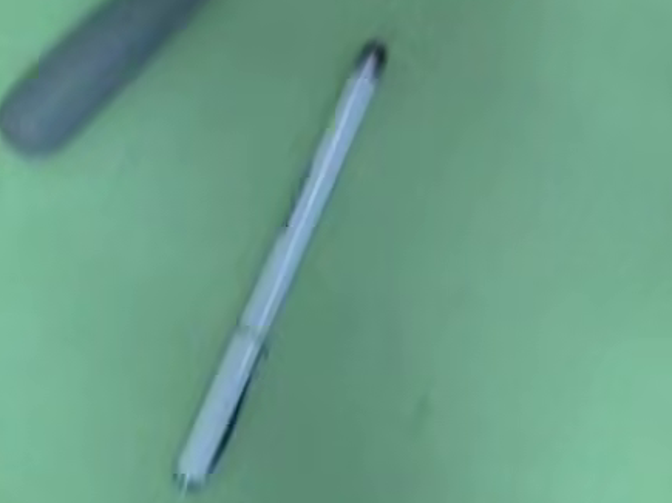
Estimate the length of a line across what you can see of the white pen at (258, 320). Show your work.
Real span ≈ 14.1 cm
Opposite edges: (185, 488), (379, 43)
Apparent span = sqrt((379 - 185)^2 + (488 - 43)^2) = 485 px
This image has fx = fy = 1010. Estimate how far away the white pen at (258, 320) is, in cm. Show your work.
Depth = focal length * real span / apparent span = 1010 * 14.1 / 485 = 29.4 cm
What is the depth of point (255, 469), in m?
0.288
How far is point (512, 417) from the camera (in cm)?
28.1
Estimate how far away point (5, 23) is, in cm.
31.6
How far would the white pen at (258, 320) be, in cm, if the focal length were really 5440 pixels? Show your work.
Depth = focal length * real span / apparent span = 5440 * 14.1 / 485 = 158.2 cm
